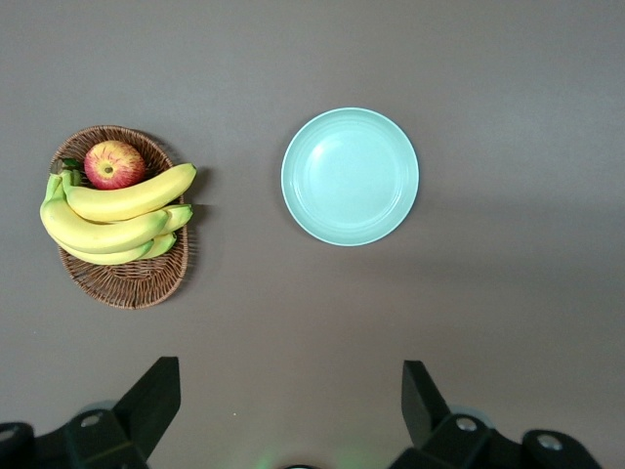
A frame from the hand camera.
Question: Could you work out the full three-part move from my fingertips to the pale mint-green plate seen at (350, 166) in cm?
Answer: Travel 6.1 cm right, 13.4 cm up and 41.4 cm forward.

